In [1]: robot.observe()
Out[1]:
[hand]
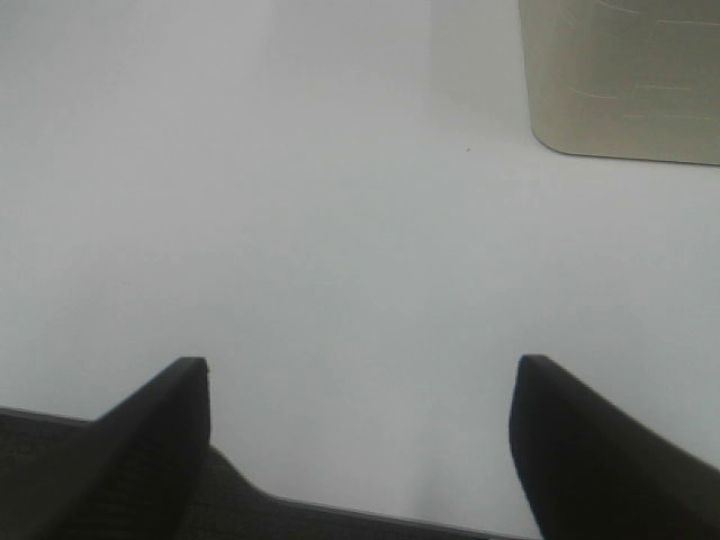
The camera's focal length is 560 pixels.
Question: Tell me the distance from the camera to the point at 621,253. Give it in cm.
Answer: 39.9 centimetres

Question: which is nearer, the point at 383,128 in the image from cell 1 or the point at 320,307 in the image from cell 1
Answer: The point at 320,307 in the image from cell 1

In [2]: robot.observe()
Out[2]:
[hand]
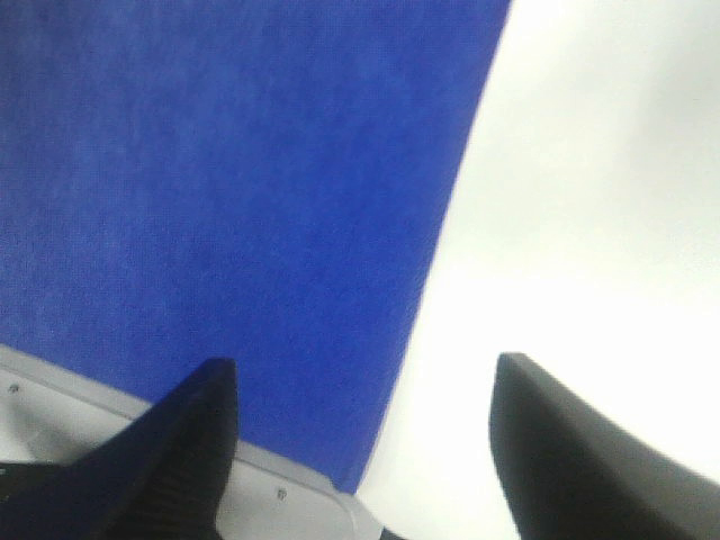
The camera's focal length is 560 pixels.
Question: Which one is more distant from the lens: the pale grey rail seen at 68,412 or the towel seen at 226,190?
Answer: The pale grey rail

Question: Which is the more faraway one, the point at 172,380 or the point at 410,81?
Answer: The point at 172,380

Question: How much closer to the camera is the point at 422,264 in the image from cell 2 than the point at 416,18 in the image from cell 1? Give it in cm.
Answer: 30.0 centimetres

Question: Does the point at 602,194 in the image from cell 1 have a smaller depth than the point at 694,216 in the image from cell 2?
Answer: No

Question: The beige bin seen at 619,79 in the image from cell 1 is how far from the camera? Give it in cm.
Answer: 38.4 centimetres

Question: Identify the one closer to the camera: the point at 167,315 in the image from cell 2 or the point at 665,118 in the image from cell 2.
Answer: The point at 665,118 in the image from cell 2

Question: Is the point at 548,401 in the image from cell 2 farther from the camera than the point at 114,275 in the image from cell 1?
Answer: No

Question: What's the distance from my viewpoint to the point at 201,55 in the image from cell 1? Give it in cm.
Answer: 51.2 centimetres

